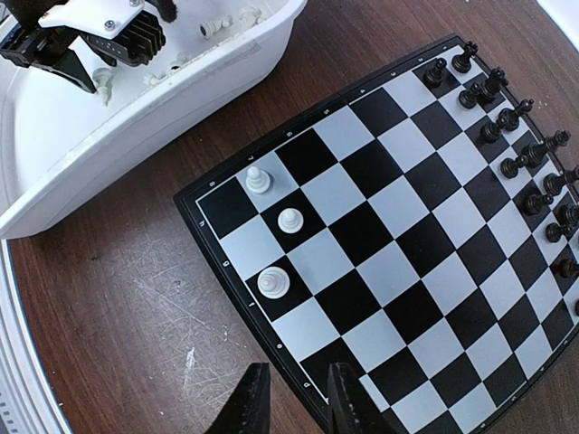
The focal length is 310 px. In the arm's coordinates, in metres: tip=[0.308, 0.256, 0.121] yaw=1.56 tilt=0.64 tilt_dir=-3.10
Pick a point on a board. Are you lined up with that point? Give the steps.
Board: pixel (429, 287)
Spot straight below the gripper: (304, 334)
Error right in the picture ≈ 0.082 m
Error up in the picture ≈ 0.027 m
Picture right, in the arm's axes = (cos(yaw), sin(yaw)) = (cos(1.56), sin(1.56)) = (0.011, 1.000)
Picture up, in the arm's axes = (-sin(yaw), cos(yaw)) = (-1.000, 0.011)
Move = error right × picture right + error up × picture up = 0.082 × (0.011, 1.000) + 0.027 × (-1.000, 0.011) = (-0.026, 0.082) m
Goal = tip + move = (0.308, 0.256) + (-0.026, 0.082) = (0.282, 0.338) m
Length of the move = √((-0.026)² + 0.082²) = 0.086 m
Lined up (within 0.02 m)? 0.086 ≥ 0.02, so no
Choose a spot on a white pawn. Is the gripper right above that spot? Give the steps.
White pawn: pixel (272, 279)
Spot straight below the gripper: (304, 334)
Error right in the picture ≈ -0.018 m
Error up in the picture ≈ 0.036 m
Picture right, in the arm's axes = (cos(yaw), sin(yaw)) = (cos(1.56), sin(1.56)) = (0.011, 1.000)
Picture up, in the arm's axes = (-sin(yaw), cos(yaw)) = (-1.000, 0.011)
Move = error right × picture right + error up × picture up = -0.018 × (0.011, 1.000) + 0.036 × (-1.000, 0.011) = (-0.036, -0.018) m
Goal = tip + move = (0.308, 0.256) + (-0.036, -0.018) = (0.272, 0.238) m
Length of the move = √((-0.036)² + (-0.018)²) = 0.040 m
Lined up (within 0.02 m)? 0.040 ≥ 0.02, so no
